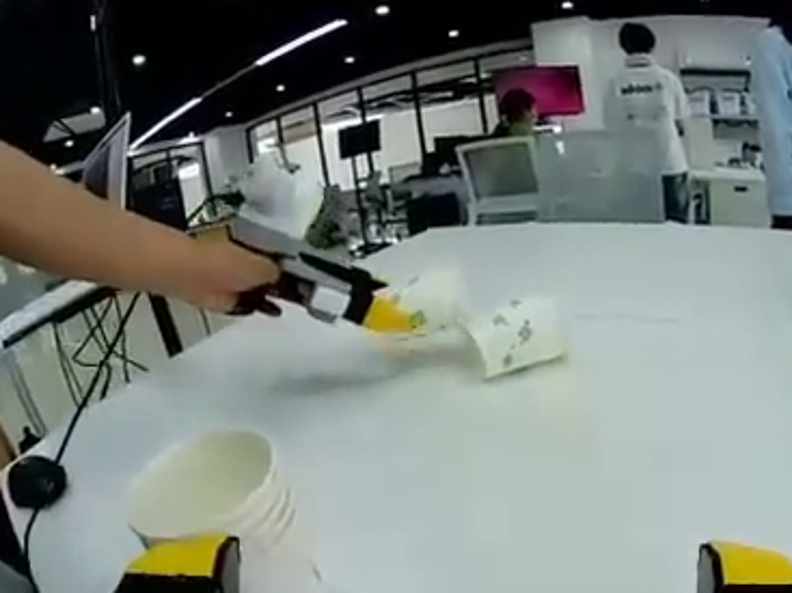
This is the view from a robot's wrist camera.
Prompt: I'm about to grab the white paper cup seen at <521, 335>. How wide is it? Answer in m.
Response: Around 0.080 meters, I'd say.

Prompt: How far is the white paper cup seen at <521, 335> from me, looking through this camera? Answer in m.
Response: The depth is 0.409 meters.

